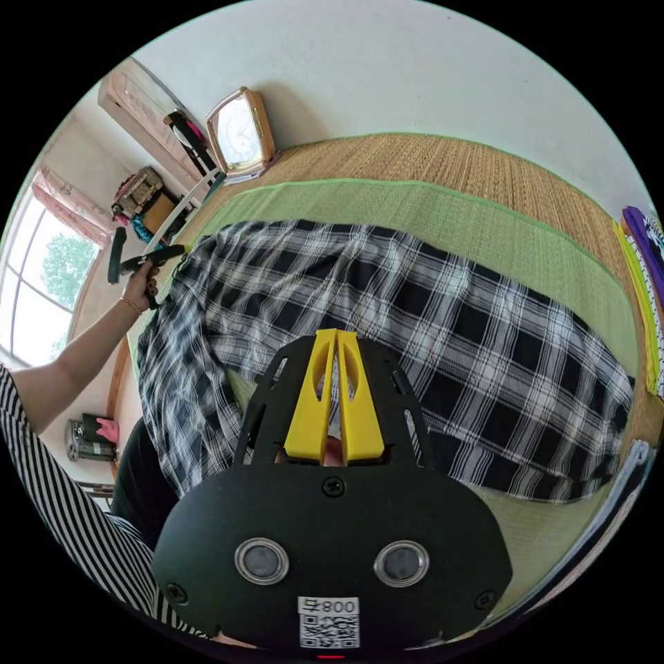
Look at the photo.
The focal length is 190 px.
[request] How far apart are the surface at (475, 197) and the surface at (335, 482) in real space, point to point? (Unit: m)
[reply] 0.334m
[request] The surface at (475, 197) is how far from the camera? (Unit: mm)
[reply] 182mm
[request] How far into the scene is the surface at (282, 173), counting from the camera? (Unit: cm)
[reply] 37.4cm
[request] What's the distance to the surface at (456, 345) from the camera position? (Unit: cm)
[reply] 15.0cm
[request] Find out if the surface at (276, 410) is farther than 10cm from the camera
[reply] no
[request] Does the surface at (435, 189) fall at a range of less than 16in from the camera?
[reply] yes
